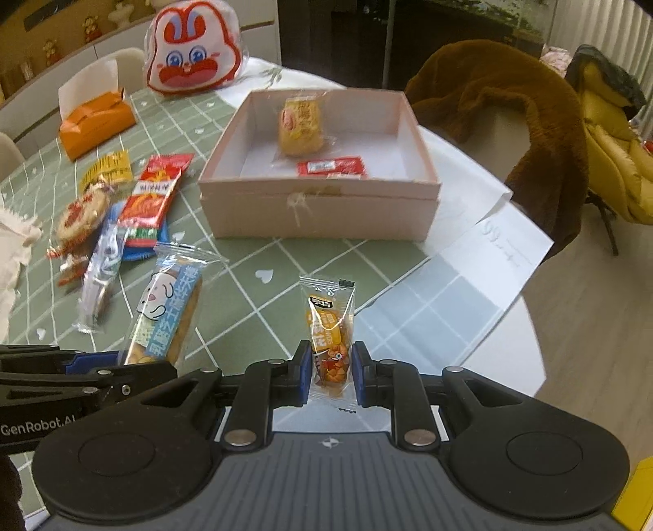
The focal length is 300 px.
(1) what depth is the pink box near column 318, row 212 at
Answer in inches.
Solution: approximately 9.9 inches
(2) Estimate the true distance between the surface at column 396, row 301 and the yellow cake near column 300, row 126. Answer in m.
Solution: approximately 0.225 meters
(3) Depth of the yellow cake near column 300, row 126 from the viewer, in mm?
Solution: approximately 319 millimeters
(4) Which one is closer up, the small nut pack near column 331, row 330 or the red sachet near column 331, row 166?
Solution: the small nut pack
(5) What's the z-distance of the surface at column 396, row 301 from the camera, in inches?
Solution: approximately 9.6 inches
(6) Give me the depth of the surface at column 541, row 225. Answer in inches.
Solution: approximately 20.4 inches
